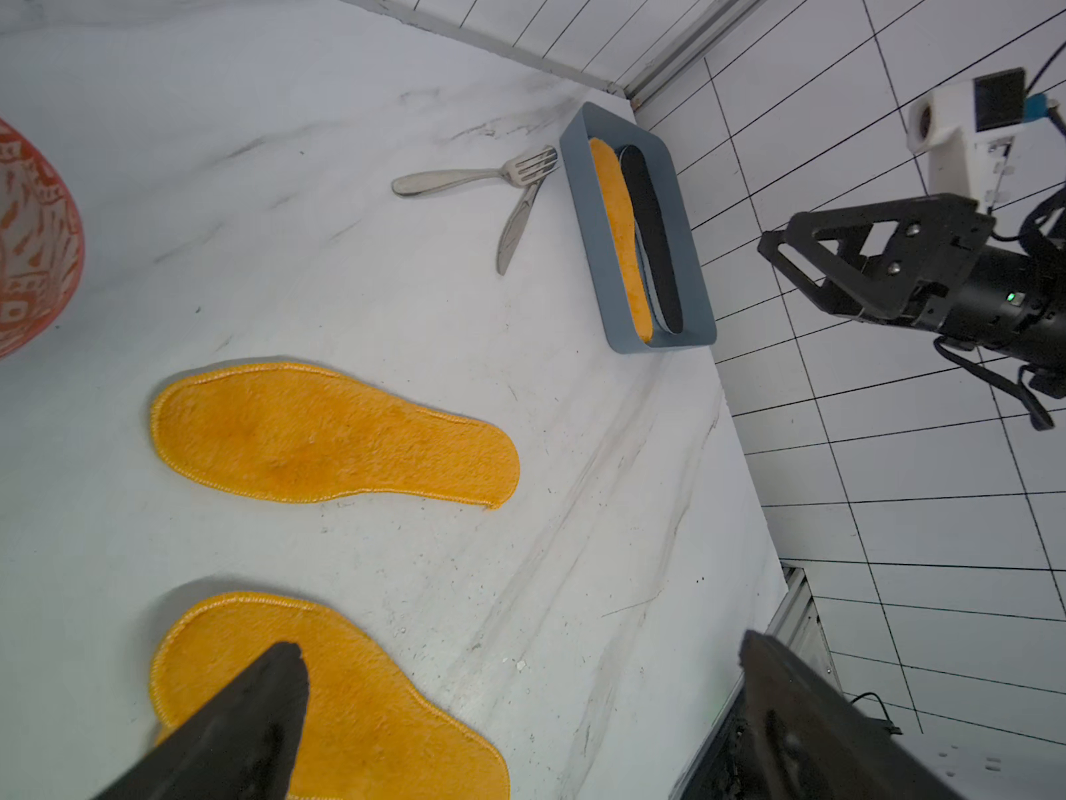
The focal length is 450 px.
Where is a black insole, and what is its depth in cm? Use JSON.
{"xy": [647, 212], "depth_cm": 55.9}
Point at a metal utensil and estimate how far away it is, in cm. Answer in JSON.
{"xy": [527, 168], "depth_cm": 46.1}
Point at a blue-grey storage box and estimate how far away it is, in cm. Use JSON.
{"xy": [593, 123], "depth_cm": 52.6}
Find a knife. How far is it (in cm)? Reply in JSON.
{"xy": [518, 218], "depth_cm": 44.2}
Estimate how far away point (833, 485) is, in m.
0.61
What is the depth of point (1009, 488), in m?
0.49
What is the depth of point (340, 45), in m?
0.35
